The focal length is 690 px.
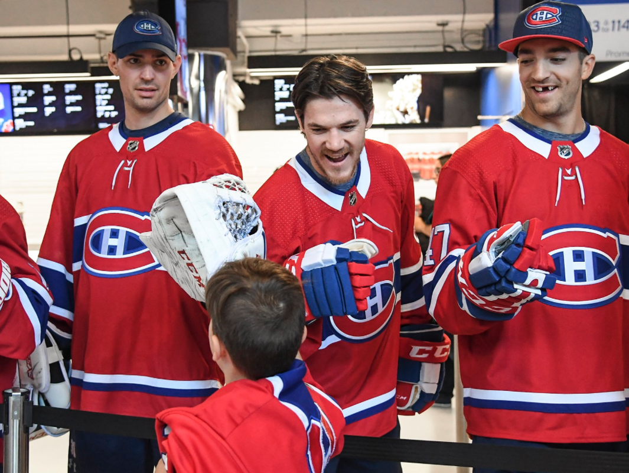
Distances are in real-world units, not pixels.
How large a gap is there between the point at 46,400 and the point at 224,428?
1051mm

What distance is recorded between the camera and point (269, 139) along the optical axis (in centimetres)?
970

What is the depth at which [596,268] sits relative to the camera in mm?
1672

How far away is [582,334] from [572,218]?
283 millimetres

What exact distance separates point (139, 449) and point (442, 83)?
6720 mm

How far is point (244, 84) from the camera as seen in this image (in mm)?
10195

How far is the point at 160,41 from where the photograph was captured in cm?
209

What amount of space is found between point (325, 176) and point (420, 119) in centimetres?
650

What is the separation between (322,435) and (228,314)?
0.30 m

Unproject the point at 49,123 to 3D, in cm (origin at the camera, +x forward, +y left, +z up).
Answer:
(616, 237, 101)

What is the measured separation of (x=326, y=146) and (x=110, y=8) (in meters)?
7.47

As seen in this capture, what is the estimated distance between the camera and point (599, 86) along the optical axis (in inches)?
162

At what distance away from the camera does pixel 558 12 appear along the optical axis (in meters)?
1.74

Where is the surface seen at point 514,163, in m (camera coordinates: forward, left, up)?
(1.74, -0.51, 0.18)

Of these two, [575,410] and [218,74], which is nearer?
[575,410]

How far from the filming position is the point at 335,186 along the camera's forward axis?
182cm

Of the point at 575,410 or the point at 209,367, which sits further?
the point at 209,367

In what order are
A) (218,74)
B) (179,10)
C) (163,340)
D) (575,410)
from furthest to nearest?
(218,74)
(179,10)
(163,340)
(575,410)

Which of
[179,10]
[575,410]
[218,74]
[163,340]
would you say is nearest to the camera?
[575,410]

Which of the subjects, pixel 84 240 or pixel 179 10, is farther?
pixel 179 10

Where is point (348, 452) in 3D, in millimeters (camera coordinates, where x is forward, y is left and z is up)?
(1564, -77, -492)

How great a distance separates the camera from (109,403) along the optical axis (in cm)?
199

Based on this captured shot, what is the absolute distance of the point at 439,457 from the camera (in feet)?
4.98
